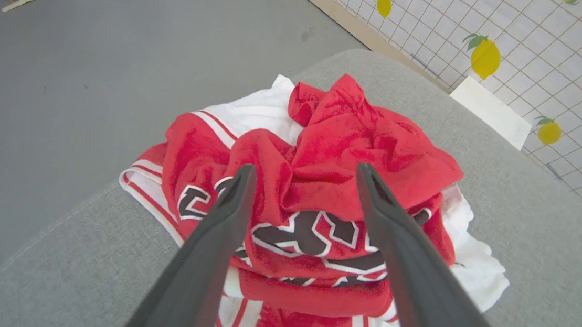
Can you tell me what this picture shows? A crumpled red, white and black piece of fabric lies on a grey surface beneath two blurry gripper fingers, with a white grid-patterned area decorated with lemons in the corner.
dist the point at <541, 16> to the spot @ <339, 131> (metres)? 0.679 metres
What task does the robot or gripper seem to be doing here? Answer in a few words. Handling or folding crumpled fabric
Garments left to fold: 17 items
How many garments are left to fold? 17 items
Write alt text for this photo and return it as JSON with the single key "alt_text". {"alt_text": "Dark gripper fingers over a crumpled red and white cloth with black markings on a grey surface"}
